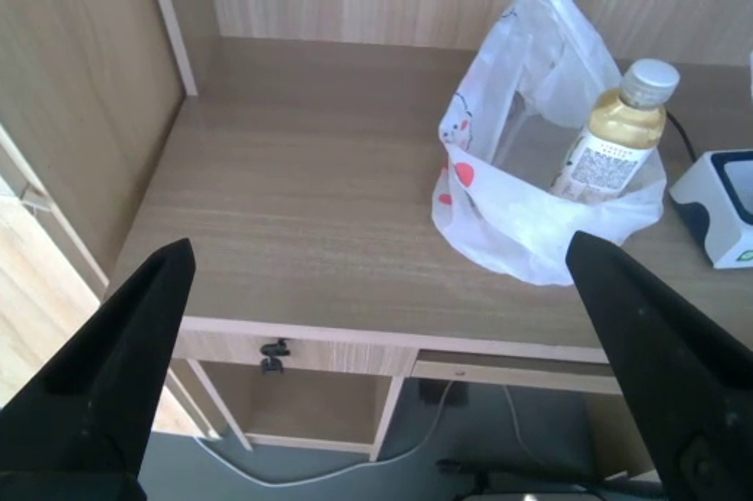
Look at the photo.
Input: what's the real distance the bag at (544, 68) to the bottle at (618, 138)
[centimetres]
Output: About 22.1 centimetres apart.
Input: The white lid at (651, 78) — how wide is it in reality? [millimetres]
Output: 38 millimetres, roughly.
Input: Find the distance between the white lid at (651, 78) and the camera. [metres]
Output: 0.385 metres from the camera.
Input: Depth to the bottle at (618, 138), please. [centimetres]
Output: It's 41.7 centimetres away.
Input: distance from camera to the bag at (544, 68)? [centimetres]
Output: Around 59.2 centimetres.
